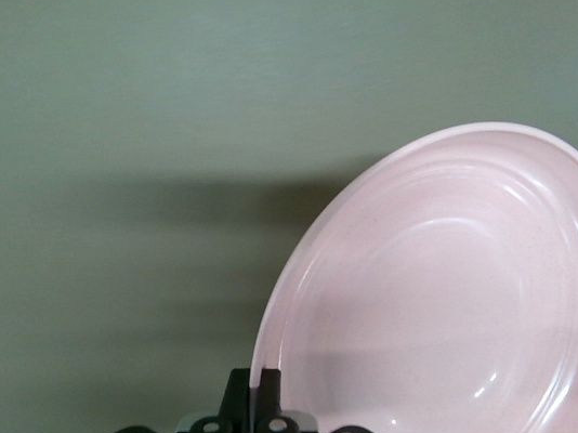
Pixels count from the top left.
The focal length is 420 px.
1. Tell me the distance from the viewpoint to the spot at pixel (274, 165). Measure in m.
~0.27 metres
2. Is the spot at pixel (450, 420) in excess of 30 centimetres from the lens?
no
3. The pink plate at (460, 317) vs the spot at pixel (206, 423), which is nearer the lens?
the spot at pixel (206, 423)
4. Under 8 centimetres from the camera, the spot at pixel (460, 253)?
no
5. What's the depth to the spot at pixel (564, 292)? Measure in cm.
~17 centimetres
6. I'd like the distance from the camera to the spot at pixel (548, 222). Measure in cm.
~16 centimetres
